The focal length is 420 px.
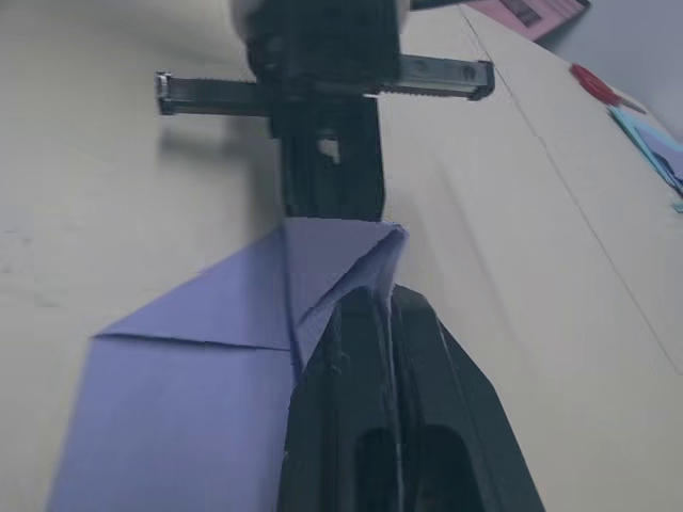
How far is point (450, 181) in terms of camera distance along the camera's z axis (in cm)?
23.4

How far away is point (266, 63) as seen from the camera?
4.97 inches

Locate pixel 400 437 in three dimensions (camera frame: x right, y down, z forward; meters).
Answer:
(0.009, 0.027, 0.062)

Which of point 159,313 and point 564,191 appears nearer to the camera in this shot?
point 159,313

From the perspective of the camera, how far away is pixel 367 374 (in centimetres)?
6.6

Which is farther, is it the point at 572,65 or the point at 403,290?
the point at 572,65

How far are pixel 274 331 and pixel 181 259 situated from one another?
3.6 centimetres

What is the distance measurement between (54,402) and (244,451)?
4.5 cm

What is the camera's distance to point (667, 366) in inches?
8.73

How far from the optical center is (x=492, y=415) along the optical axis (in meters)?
0.062

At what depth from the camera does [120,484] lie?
0.092 meters

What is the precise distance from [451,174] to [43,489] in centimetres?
21.9

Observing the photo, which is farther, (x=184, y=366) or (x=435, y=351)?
(x=184, y=366)

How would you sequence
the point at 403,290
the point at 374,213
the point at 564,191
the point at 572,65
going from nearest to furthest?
1. the point at 403,290
2. the point at 374,213
3. the point at 564,191
4. the point at 572,65

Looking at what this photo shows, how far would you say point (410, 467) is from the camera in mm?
61

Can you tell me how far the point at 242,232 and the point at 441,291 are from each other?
0.086 meters

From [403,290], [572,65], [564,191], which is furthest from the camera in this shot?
[572,65]

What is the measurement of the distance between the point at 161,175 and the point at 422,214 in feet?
0.388

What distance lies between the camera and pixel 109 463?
0.306ft

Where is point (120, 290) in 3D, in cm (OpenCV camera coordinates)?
(-6.1, 1.0, 11.4)

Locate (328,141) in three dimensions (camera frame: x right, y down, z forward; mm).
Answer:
(-5, -37, 138)

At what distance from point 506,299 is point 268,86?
0.453ft

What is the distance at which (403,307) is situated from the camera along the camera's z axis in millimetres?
78
